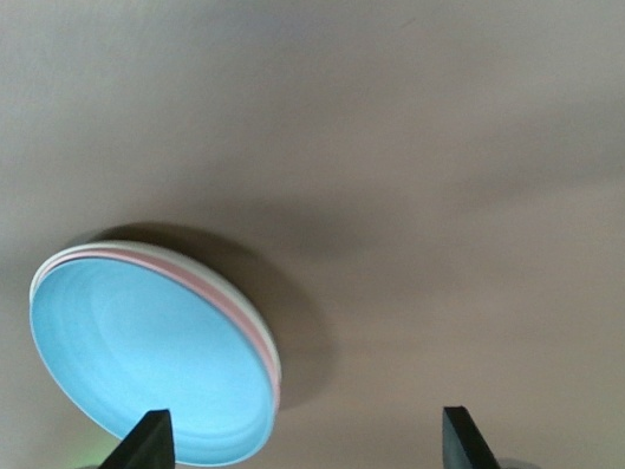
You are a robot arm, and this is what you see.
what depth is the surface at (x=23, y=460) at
~54.5 centimeters
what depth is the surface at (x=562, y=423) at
~32.9 centimeters
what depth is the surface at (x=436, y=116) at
~23.4 centimeters
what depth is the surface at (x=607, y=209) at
~23.7 centimeters
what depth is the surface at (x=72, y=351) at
~36.2 centimeters
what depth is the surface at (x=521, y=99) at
~21.9 centimeters
